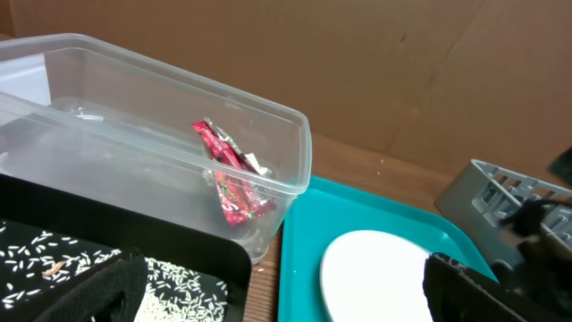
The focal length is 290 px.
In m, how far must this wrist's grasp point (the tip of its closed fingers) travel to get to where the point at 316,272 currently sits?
0.233

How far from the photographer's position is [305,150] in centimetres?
30.8

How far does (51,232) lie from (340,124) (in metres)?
0.516

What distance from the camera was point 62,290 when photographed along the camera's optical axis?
64mm

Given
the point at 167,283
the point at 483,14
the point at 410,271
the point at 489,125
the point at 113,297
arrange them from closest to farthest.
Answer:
1. the point at 113,297
2. the point at 167,283
3. the point at 410,271
4. the point at 483,14
5. the point at 489,125

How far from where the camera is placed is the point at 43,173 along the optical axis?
252 millimetres

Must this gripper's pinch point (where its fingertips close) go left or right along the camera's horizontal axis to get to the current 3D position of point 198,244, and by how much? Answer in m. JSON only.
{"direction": "left", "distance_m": 0.075}

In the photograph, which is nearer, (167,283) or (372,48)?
(167,283)

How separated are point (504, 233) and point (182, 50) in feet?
2.015

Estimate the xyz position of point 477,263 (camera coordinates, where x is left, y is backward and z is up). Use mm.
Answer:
(-274, -414, -146)

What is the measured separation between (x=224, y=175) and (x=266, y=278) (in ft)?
0.392

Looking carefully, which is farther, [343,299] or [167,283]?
[343,299]

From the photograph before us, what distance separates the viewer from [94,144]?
0.755 ft

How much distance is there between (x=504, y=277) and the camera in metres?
0.388

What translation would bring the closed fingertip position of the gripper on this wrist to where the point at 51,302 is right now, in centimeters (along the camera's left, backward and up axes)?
(4.8, 3.6, 0.5)

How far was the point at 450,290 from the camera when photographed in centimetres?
8.1

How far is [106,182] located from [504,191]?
516 millimetres

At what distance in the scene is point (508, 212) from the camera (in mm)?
418

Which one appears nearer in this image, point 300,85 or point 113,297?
point 113,297

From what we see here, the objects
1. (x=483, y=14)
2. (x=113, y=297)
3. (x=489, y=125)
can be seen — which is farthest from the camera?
(x=489, y=125)

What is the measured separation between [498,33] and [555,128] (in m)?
0.281

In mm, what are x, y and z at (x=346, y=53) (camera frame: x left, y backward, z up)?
(-112, -549, 206)

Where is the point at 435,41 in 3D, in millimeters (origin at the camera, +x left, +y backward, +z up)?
(-279, -541, 226)

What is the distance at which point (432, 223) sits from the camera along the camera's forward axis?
47.0cm

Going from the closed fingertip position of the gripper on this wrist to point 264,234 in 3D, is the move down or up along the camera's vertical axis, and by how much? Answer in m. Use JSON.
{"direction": "down", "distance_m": 0.035}

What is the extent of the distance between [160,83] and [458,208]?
0.510 meters

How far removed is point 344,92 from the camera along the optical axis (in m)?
0.590
